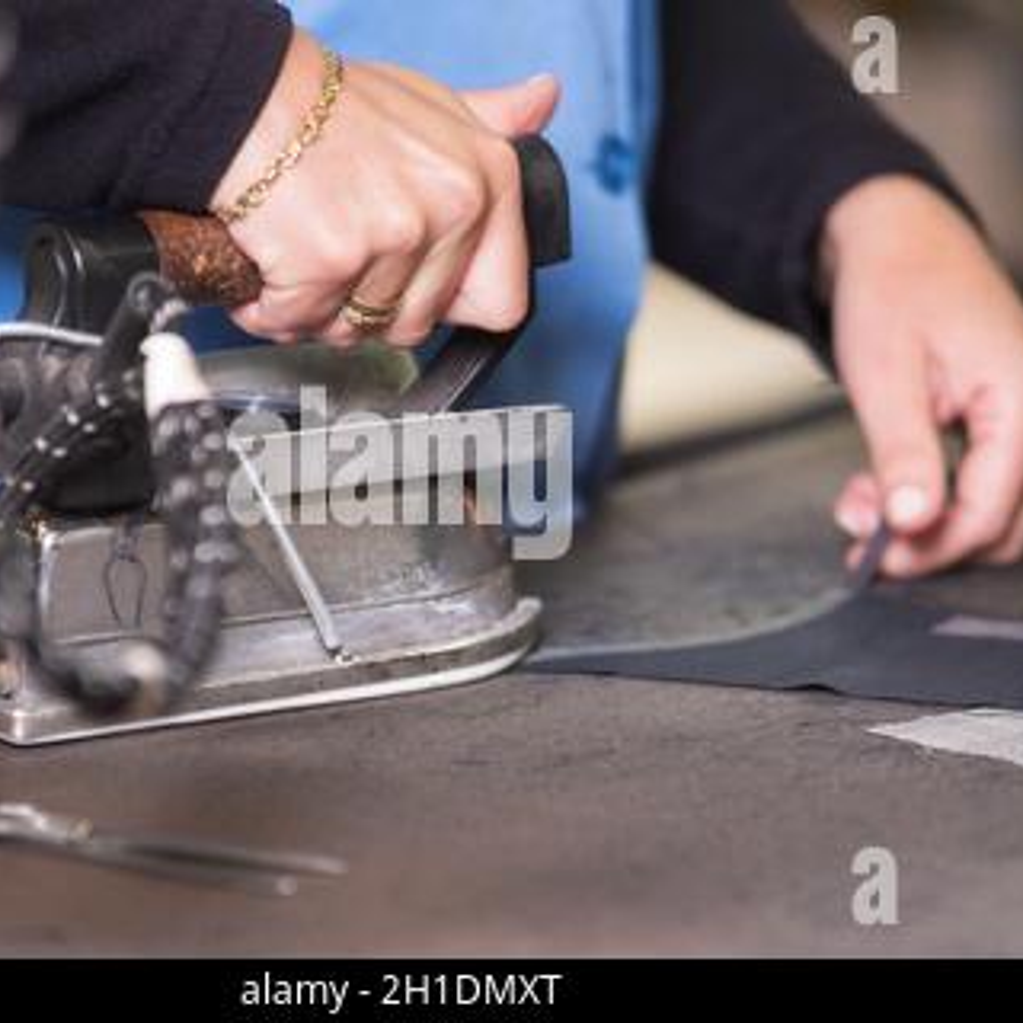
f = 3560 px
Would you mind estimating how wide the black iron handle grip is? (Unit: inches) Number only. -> 1.1
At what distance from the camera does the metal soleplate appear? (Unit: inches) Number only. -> 46.3
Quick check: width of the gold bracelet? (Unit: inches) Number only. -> 0.2
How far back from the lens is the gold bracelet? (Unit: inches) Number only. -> 45.3
